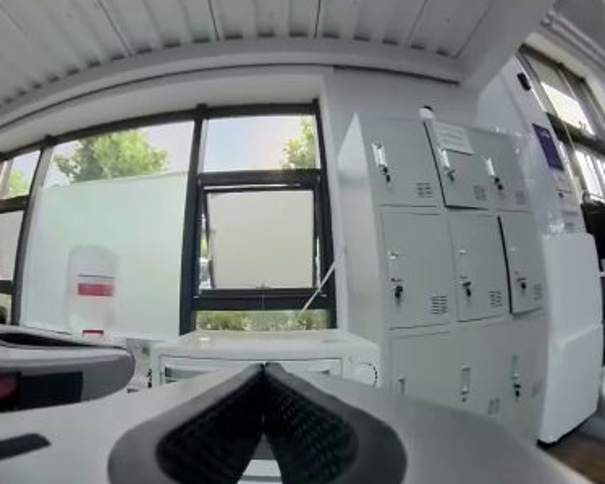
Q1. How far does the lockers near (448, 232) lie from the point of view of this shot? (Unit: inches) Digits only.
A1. 36.1

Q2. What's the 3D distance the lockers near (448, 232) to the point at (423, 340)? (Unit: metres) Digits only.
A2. 0.423

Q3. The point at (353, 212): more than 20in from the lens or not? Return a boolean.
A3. true

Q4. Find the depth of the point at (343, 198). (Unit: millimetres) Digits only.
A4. 1313

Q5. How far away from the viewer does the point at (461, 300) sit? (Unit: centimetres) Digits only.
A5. 86.1

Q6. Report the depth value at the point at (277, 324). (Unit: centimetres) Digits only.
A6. 154.0

